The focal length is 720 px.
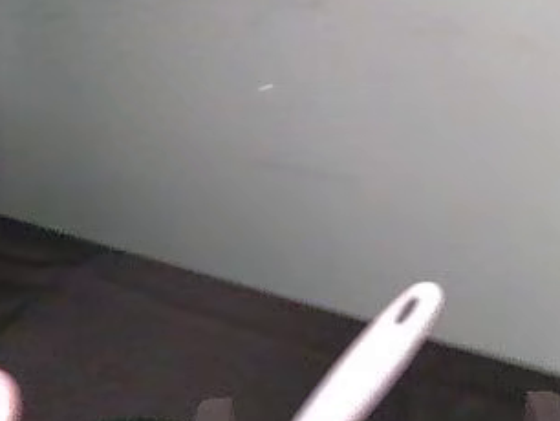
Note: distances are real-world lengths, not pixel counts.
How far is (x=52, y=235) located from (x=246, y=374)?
21.4 cm

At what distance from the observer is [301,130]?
2.609 feet

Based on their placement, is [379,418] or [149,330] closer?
[379,418]

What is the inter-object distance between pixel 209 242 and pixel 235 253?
3.6 centimetres

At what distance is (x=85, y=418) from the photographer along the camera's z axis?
0.404 metres

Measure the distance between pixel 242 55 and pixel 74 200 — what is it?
0.340 metres

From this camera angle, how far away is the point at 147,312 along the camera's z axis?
1.586 ft

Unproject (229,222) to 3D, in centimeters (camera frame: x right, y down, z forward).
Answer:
(-6.0, 1.3, 89.0)

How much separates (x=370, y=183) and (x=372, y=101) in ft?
0.311

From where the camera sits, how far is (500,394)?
0.420 metres

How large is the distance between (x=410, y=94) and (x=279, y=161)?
17.8cm

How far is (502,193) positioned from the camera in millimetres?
731

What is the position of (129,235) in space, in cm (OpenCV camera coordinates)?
(-19.6, 3.1, 96.6)

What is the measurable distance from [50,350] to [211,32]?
1.454 ft

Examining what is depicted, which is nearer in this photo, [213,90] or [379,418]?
[379,418]

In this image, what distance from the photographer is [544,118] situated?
2.230 ft

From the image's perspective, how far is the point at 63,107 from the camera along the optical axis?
3.017ft

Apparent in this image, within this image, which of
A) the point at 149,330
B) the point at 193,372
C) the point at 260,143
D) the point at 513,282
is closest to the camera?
the point at 193,372

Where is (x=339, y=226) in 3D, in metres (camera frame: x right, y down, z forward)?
(0.069, 0.017, 0.829)

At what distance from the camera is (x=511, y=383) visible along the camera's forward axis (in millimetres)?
429

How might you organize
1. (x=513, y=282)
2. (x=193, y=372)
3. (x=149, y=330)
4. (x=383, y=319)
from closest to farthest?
(x=383, y=319)
(x=193, y=372)
(x=149, y=330)
(x=513, y=282)

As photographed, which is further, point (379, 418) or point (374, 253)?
point (374, 253)

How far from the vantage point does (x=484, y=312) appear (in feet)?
2.629
